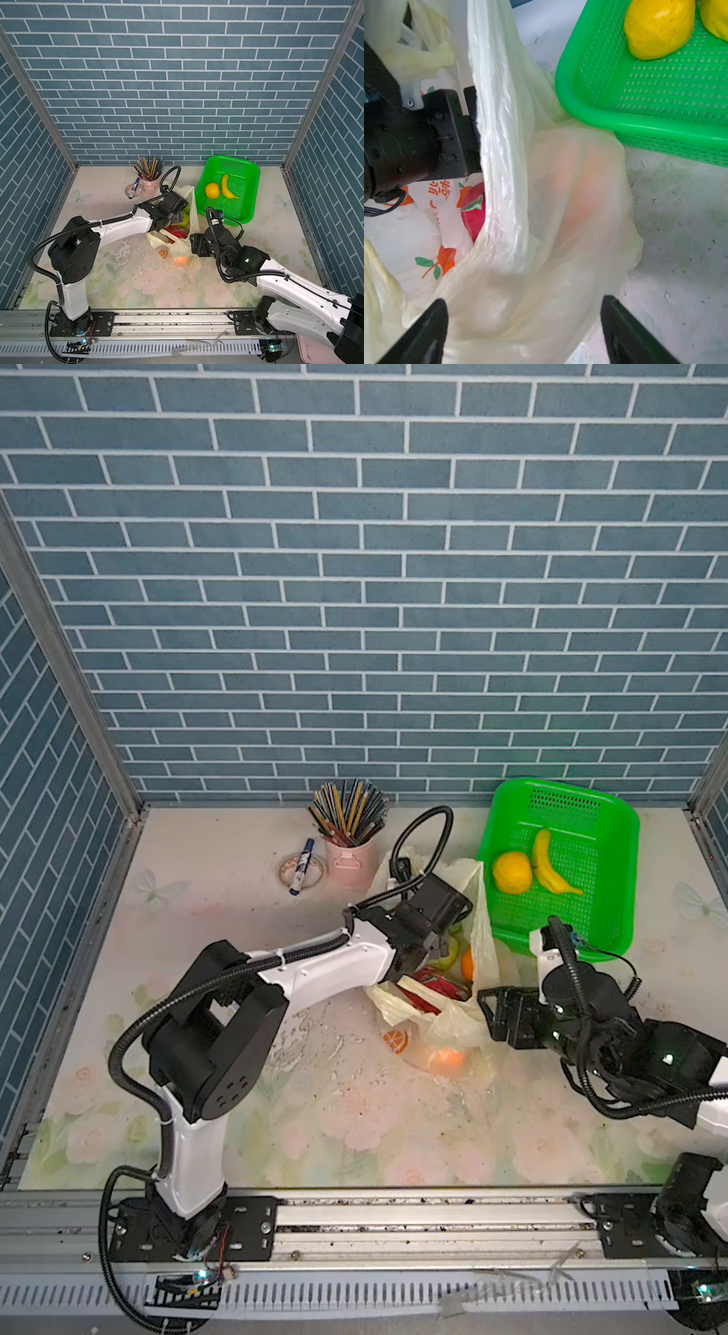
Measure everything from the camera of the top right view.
* **lateral correction for the yellow fruit near x=656, y=28:** right
* **Cam-frame fingertip up/down to face the yellow fruit near x=656, y=28:** up
